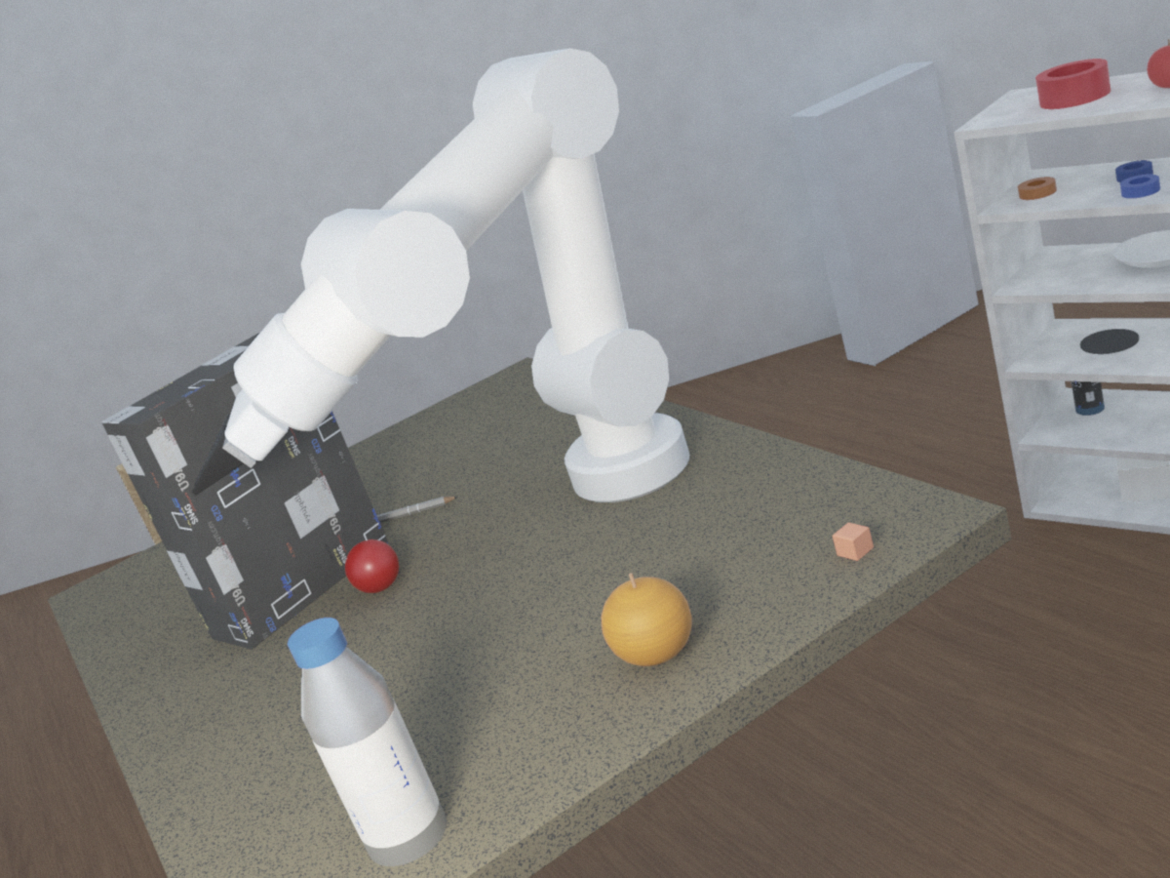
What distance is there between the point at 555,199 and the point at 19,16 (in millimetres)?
2609

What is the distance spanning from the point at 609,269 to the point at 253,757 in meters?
0.47

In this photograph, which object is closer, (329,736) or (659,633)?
(329,736)

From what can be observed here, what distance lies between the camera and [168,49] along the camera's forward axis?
3075 mm

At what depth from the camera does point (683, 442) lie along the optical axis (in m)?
1.08

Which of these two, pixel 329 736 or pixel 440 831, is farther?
pixel 440 831

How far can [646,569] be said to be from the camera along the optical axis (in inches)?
37.10

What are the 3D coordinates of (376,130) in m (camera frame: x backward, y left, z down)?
(-3.185, 0.544, -0.806)

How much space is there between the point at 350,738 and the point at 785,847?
49.77 inches

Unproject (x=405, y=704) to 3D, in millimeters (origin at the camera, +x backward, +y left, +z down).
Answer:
(-874, 129, 191)

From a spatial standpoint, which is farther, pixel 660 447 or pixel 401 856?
pixel 660 447

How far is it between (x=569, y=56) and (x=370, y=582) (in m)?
0.46

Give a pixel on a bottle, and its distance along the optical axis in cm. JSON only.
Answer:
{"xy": [366, 747], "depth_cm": 68.9}

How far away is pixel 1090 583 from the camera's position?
2128 mm

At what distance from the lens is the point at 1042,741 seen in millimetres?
1826

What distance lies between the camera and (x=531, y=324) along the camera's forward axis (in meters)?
3.42

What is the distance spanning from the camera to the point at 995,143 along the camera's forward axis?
7.065 feet

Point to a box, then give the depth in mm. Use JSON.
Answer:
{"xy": [250, 516], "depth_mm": 1013}

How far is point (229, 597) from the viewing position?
1.00 metres
